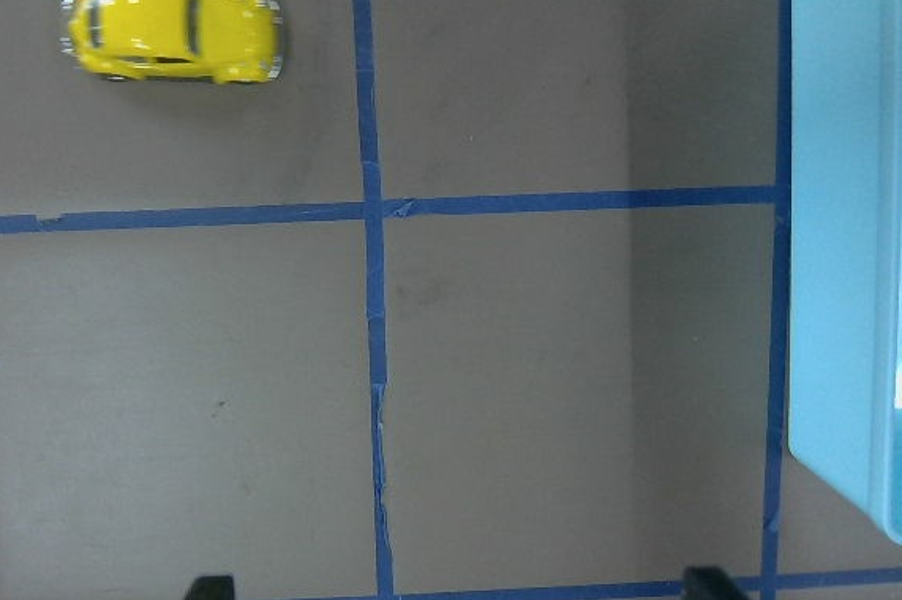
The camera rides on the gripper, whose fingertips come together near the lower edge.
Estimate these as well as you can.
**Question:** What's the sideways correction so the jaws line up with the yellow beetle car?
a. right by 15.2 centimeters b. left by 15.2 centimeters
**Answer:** b

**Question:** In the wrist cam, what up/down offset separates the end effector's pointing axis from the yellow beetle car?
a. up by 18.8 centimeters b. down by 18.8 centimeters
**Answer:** a

